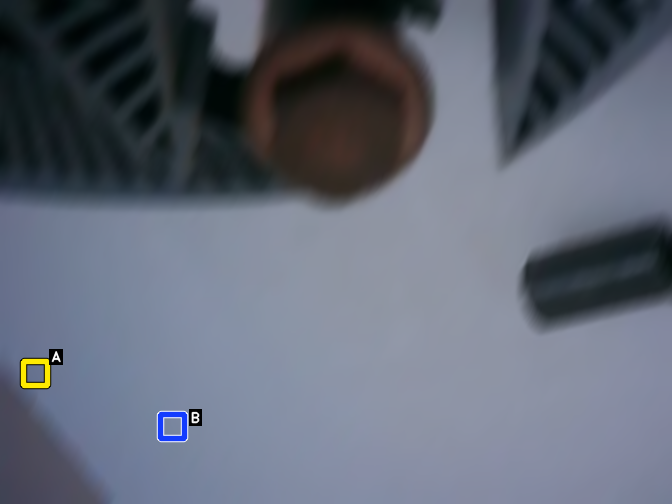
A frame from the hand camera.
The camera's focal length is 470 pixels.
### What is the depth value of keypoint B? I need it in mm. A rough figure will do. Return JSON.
{"estimate_mm": 193}

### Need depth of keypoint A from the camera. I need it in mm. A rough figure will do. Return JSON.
{"estimate_mm": 188}

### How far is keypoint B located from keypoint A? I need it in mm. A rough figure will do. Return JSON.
{"estimate_mm": 58}

